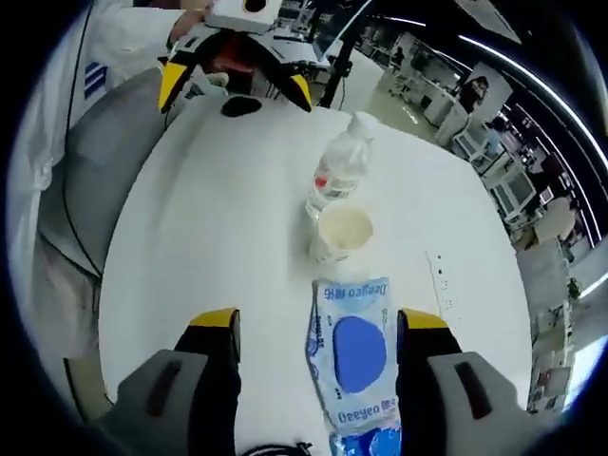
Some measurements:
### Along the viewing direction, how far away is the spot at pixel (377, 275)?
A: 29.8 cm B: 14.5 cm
A

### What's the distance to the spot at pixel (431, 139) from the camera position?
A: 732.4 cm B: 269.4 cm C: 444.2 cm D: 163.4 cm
B

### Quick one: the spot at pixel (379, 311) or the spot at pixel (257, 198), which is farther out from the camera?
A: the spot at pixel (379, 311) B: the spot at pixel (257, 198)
B

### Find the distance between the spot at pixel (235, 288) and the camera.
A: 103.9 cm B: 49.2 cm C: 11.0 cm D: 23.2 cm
D

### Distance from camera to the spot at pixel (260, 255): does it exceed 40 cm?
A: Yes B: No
B

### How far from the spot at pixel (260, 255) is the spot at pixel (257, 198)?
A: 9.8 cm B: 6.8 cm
A

